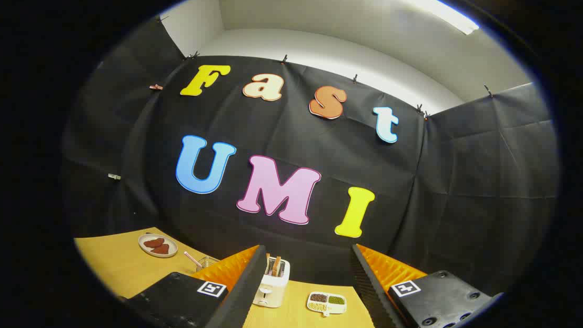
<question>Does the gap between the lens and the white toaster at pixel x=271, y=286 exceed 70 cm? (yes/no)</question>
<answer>no</answer>
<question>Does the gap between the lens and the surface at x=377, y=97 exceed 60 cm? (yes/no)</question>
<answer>yes</answer>
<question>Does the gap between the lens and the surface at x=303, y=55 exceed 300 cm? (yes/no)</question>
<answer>no</answer>
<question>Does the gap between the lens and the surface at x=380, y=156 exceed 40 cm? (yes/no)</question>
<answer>yes</answer>
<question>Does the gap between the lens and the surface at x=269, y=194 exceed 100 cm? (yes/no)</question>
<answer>no</answer>
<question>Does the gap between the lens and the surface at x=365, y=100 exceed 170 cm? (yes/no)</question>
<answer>no</answer>
